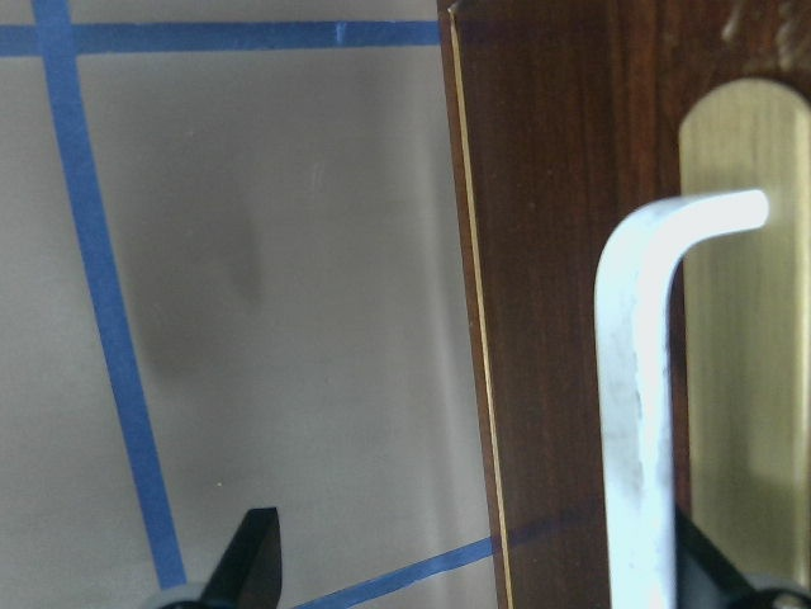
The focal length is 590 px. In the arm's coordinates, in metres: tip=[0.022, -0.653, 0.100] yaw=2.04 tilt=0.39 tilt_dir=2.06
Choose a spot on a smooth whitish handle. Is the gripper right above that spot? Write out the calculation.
Smooth whitish handle: pixel (643, 253)
Going straight down, the gripper lands at: (352, 419)
Error right in the image: about 0.017 m
Error up in the image: about 0.072 m
Image right, in the arm's axes = (cos(yaw), sin(yaw)) = (cos(2.04), sin(2.04)) = (-0.452, 0.892)
Image up, in the arm's axes = (-sin(yaw), cos(yaw)) = (-0.892, -0.452)
Move = error right * image right + error up * image up = 0.017 * (-0.452, 0.892) + 0.072 * (-0.892, -0.452) = (-0.072, -0.017) m
Target = tip + move = (0.022, -0.653) + (-0.072, -0.017) = (-0.050, -0.670) m
Length of the move = sqrt((-0.072)^2 + (-0.017)^2) = 0.074 m
Lined up (within 0.02 m)? 0.074 >= 0.02, so no
